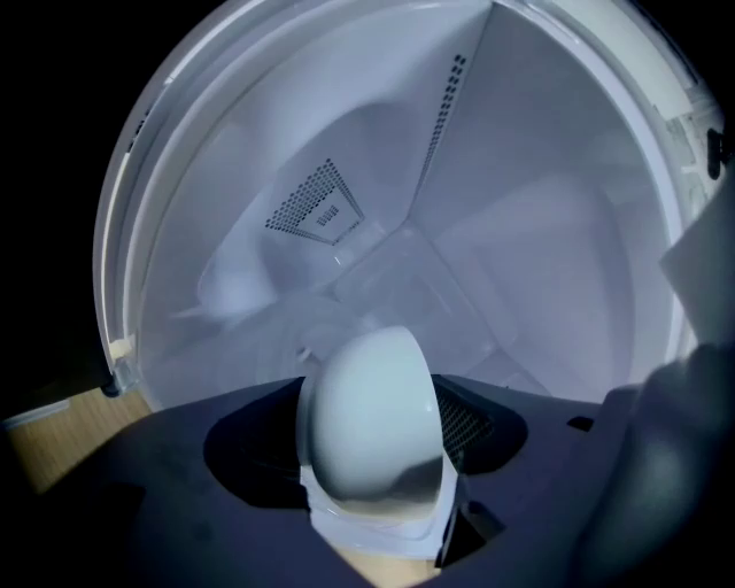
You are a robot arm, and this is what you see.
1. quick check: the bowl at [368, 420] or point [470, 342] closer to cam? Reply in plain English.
The bowl at [368, 420] is the nearer one.
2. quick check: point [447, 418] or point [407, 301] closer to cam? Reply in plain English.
Point [447, 418] is the nearer one.
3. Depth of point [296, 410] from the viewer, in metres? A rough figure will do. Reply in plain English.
0.07 m.
